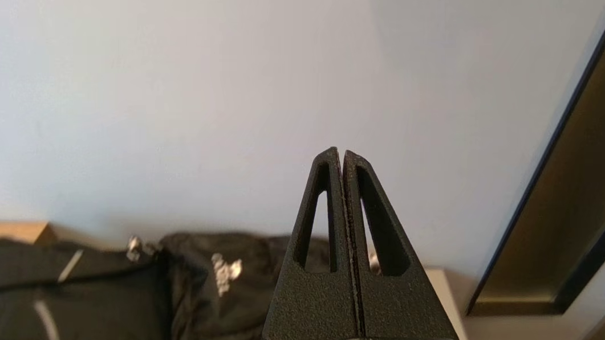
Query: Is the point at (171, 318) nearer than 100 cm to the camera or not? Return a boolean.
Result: True
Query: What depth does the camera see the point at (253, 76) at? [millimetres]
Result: About 605 mm
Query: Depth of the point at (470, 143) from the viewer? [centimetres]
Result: About 68.1 cm
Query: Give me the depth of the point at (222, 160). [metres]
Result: About 0.709 m
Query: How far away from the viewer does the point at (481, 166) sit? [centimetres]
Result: About 71.5 cm
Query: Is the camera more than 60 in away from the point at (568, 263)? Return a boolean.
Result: False
